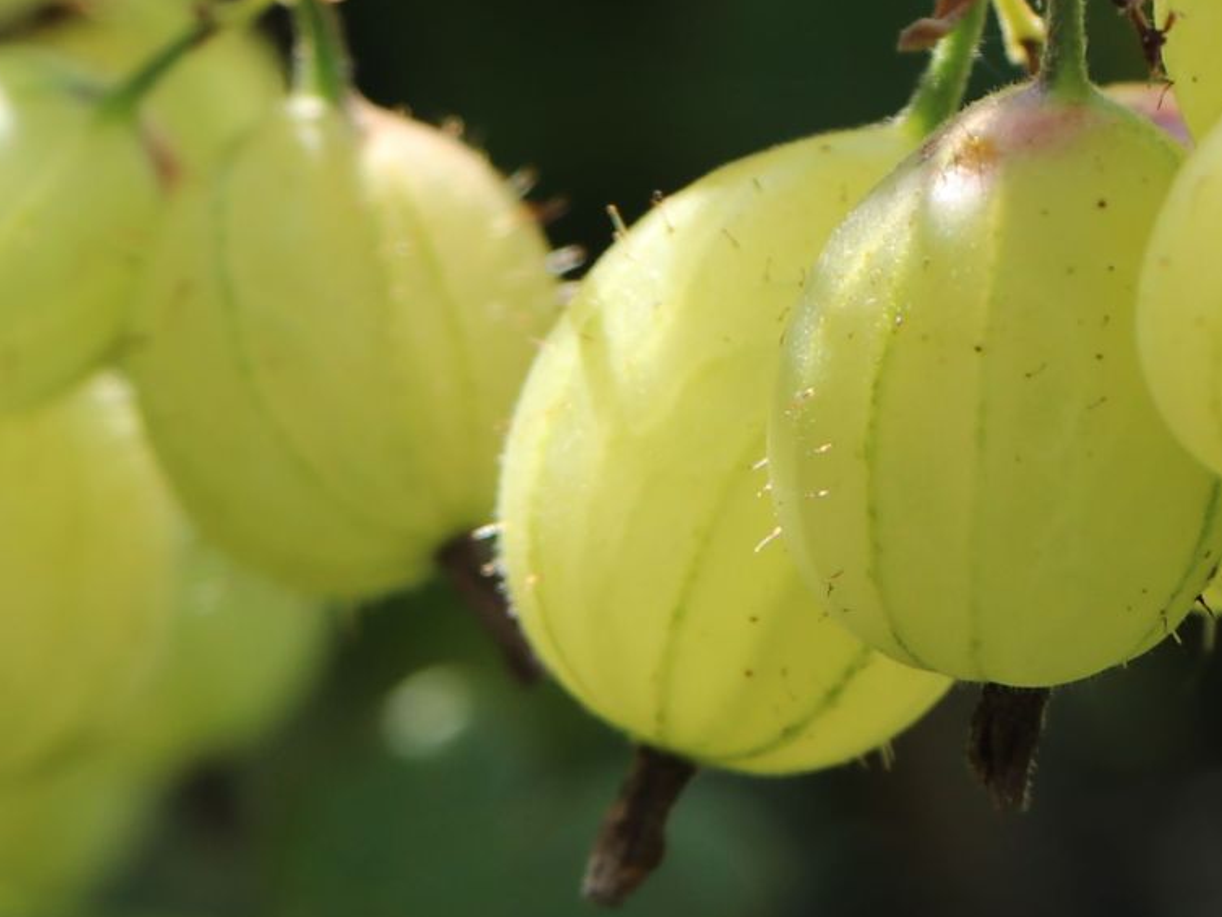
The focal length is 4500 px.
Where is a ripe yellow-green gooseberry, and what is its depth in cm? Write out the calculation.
Pixel: (690, 479)
Edges: (690, 757), (695, 182)
Span in the image = sqrt((695 - 690)**2 + (757 - 182)**2) = 575 px
True span ~ 2.0 cm
Depth = focal length * true span / span in the image = 4500 * 2.0 / 575 = 15.7 cm
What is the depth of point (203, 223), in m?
0.177
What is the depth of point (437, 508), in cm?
17.7
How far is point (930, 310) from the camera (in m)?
0.146
